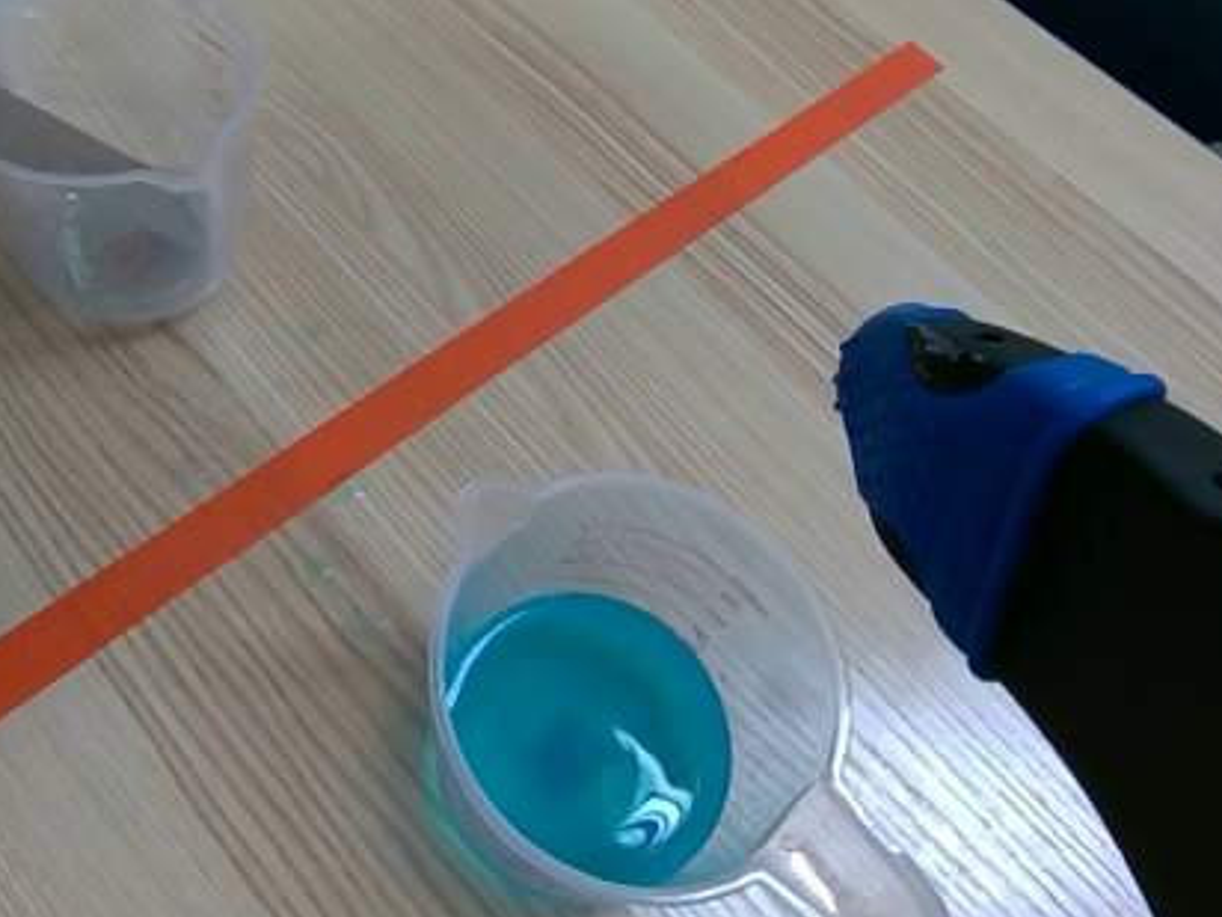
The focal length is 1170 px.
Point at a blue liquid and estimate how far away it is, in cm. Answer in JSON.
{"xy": [582, 704], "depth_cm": 31.9}
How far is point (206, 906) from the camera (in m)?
0.30
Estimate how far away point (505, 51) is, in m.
0.48
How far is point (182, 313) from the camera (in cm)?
39.2
